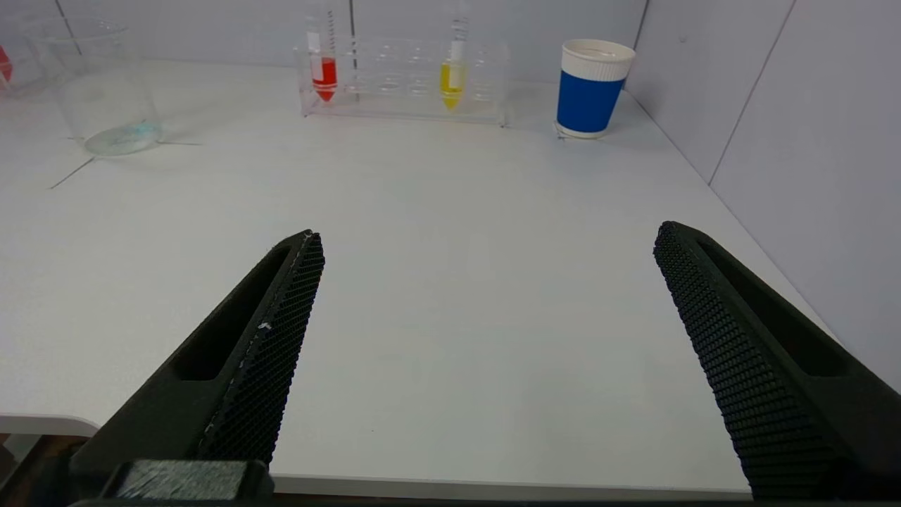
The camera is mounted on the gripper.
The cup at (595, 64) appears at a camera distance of forty-six centimetres.
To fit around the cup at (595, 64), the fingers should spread six centimetres.
